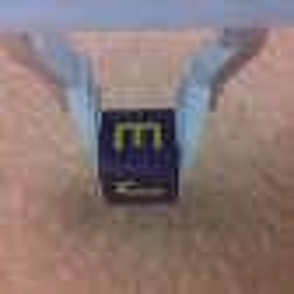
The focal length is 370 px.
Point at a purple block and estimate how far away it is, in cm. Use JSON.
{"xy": [138, 152], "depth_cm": 17.1}
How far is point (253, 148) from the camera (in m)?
0.249
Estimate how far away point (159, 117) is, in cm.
17.8
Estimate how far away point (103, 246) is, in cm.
21.2
